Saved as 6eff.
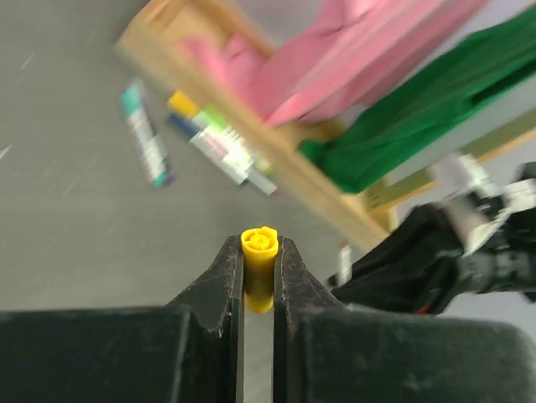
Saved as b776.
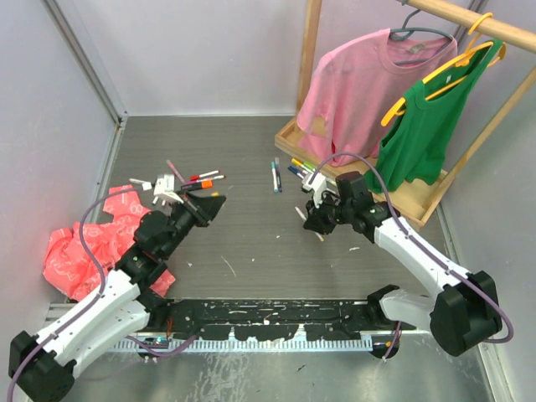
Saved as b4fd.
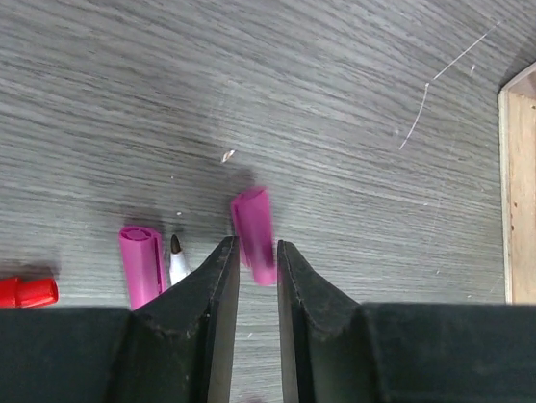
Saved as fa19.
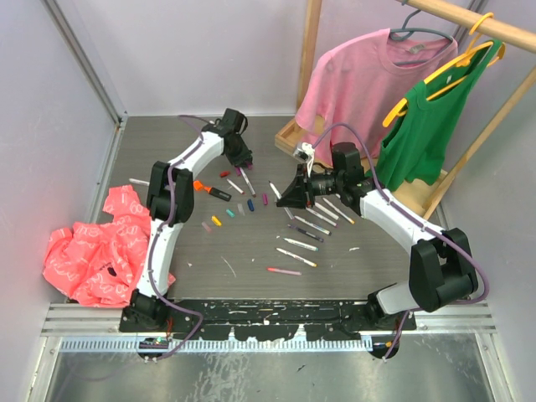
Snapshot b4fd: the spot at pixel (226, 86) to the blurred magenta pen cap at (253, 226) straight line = 52 millimetres
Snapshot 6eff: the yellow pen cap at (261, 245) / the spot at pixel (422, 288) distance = 267 millimetres
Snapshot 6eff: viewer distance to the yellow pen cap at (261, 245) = 119 millimetres
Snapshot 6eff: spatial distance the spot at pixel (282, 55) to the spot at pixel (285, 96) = 56 millimetres
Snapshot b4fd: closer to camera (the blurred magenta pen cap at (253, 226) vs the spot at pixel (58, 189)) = The spot at pixel (58, 189)
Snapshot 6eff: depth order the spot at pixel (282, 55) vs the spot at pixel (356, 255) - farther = The spot at pixel (356, 255)
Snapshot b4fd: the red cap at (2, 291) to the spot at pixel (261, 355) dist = 129 millimetres
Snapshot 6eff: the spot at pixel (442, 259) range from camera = 313 millimetres
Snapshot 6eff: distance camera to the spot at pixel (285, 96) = 550 millimetres
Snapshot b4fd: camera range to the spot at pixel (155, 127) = 120 millimetres
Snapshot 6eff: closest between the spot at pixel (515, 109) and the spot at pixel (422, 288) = The spot at pixel (422, 288)
